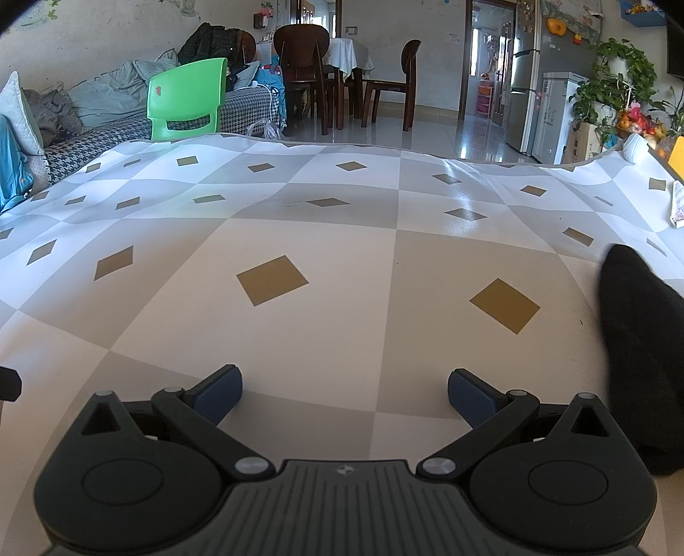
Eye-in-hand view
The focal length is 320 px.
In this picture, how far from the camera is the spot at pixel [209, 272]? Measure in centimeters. around 23.3cm
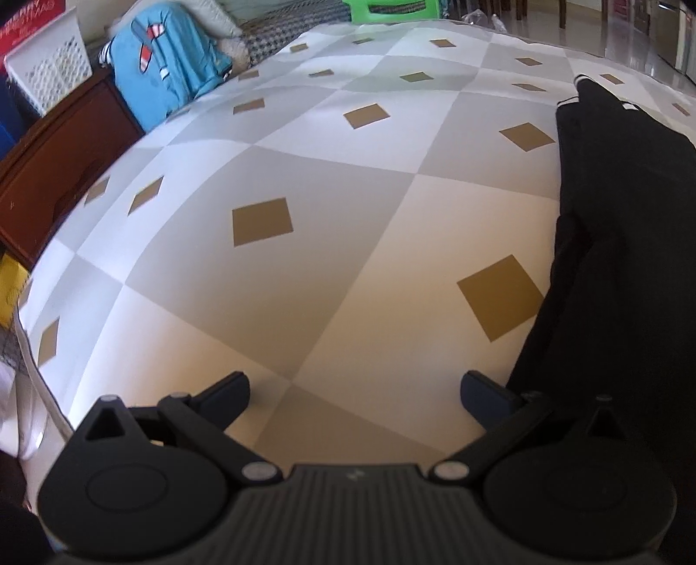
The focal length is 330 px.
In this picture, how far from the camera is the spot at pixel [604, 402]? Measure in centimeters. around 7.3cm
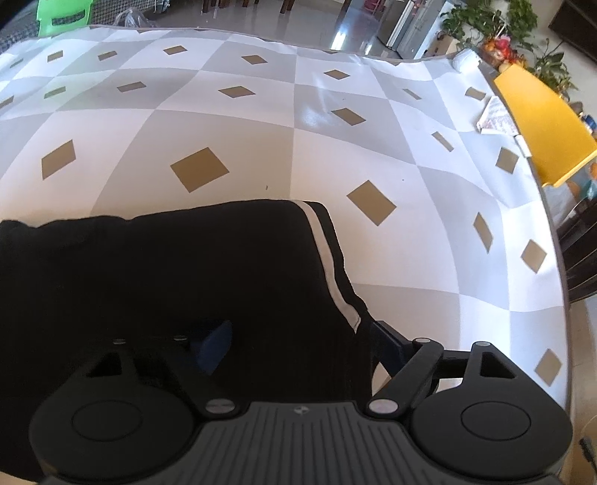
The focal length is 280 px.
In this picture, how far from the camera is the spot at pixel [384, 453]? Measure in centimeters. around 4.2cm
